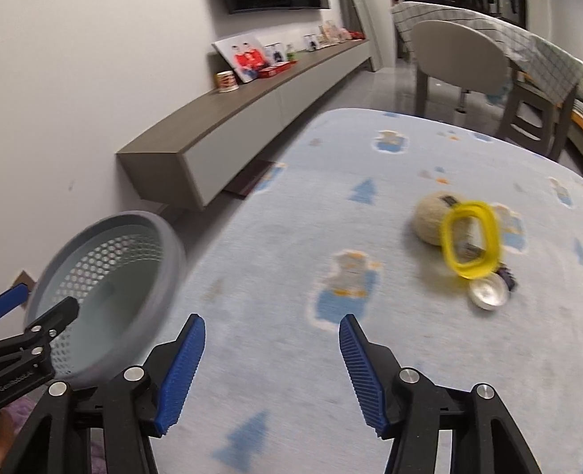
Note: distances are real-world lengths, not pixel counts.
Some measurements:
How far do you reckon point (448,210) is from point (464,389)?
Somewhere around 6.6 inches.
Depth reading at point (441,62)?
Maybe 27.0 inches.
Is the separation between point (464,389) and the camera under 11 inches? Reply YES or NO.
YES
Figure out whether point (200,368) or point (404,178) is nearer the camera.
Closer: point (200,368)
